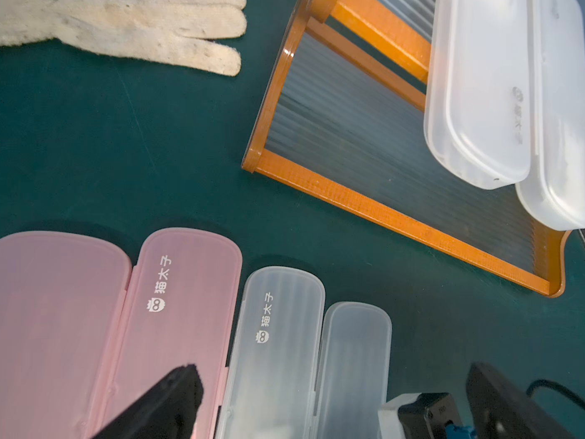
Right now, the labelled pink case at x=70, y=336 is 20.0 centimeters from the gripper tips.
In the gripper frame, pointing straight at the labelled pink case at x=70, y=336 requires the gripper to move down.
